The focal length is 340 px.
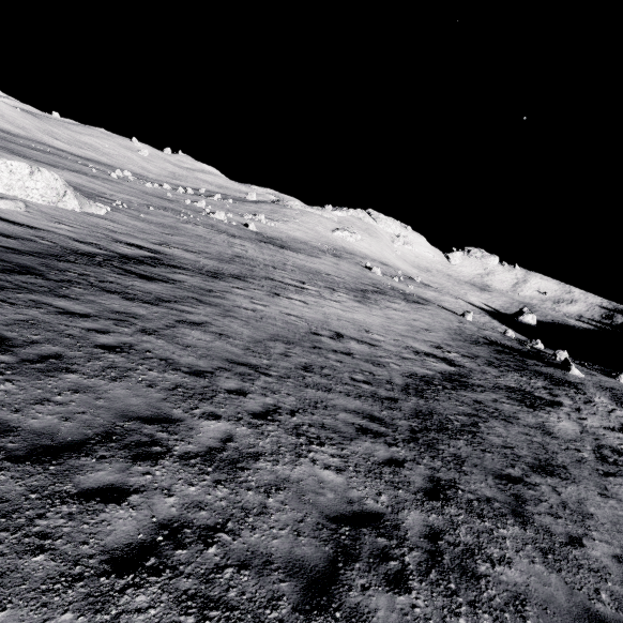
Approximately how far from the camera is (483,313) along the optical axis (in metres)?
67.3

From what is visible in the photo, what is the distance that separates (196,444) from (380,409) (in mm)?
6270

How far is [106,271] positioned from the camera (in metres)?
14.5

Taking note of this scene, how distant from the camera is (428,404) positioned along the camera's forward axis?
1271cm

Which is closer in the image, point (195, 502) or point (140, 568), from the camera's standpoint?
point (140, 568)

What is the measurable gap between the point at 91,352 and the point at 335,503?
249 inches

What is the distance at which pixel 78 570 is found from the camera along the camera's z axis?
349 cm

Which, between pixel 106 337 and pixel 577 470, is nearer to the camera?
pixel 106 337

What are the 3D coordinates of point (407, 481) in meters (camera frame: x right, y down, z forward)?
(2.09, 3.70, 7.31)

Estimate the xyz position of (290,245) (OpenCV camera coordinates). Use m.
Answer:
(-3.48, -11.05, 58.50)

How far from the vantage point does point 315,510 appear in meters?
5.54

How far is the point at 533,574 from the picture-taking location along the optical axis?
5.80 meters

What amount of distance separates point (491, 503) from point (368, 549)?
4.12 metres

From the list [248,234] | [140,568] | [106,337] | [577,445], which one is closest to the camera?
[140,568]

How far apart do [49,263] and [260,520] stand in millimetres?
12907

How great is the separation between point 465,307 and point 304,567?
68.8 meters

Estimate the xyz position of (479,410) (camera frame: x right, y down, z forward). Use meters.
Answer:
(7.00, 4.15, 14.04)

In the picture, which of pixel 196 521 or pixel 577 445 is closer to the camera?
pixel 196 521

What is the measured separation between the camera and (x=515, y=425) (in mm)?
13797

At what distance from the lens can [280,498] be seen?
553 centimetres

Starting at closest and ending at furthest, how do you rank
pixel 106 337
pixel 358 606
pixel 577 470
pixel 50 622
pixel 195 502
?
pixel 50 622
pixel 358 606
pixel 195 502
pixel 106 337
pixel 577 470

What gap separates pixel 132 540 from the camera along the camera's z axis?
157 inches

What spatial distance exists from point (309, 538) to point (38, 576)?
10.4ft
